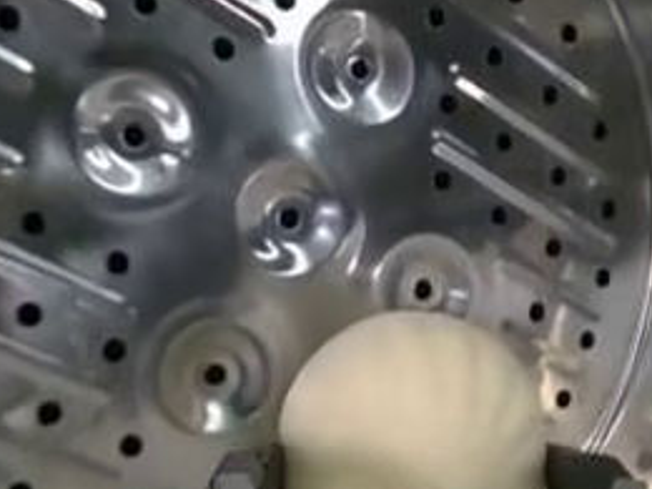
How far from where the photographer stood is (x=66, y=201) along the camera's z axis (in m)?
0.227

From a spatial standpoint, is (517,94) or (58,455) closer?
(58,455)

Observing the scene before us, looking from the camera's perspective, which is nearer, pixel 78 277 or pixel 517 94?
pixel 78 277

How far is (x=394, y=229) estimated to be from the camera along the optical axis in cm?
26.2

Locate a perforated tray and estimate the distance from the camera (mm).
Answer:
(221,184), 241 mm

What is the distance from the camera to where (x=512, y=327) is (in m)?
0.282

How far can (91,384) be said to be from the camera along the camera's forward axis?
0.755ft

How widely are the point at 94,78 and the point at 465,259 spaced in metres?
0.128

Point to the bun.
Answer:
[412, 432]

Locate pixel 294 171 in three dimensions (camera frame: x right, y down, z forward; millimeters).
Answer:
(-9, -22, 249)

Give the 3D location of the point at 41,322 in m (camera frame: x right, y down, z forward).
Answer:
(-0.076, 0.021, 0.226)

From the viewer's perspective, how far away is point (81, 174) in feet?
0.749

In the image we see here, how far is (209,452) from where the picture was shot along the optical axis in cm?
24.0

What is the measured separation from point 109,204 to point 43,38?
0.153ft

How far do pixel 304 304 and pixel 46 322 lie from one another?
0.240 feet

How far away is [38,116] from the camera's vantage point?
224mm

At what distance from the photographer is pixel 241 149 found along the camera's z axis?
24.3 cm

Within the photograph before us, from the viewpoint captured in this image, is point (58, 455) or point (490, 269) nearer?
point (58, 455)

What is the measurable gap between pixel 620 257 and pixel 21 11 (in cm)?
21.2
